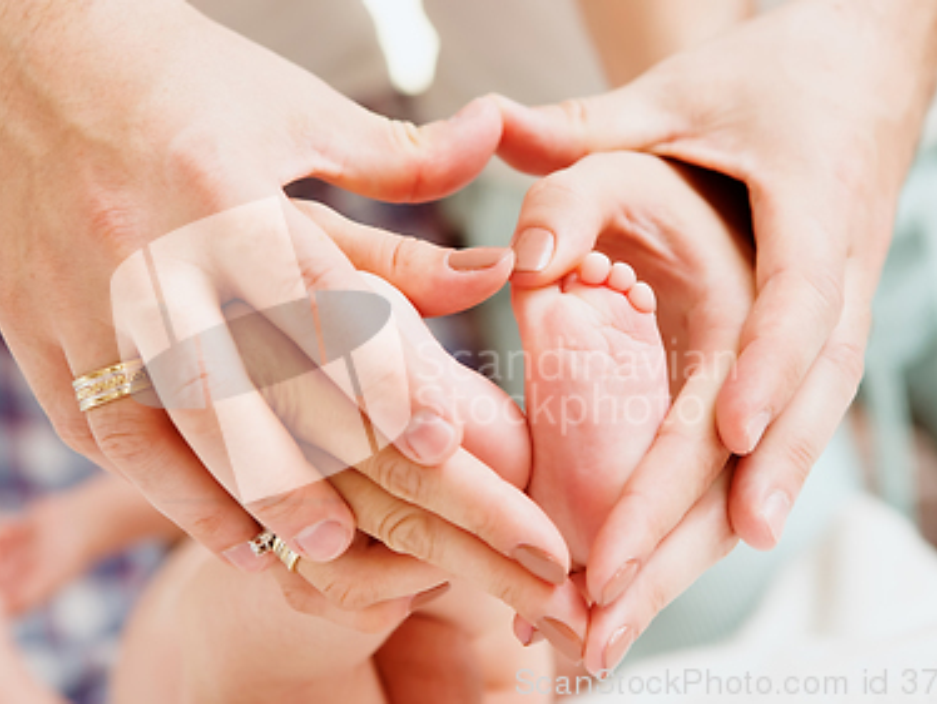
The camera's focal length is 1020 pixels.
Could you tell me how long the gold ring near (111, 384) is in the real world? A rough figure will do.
19 mm.
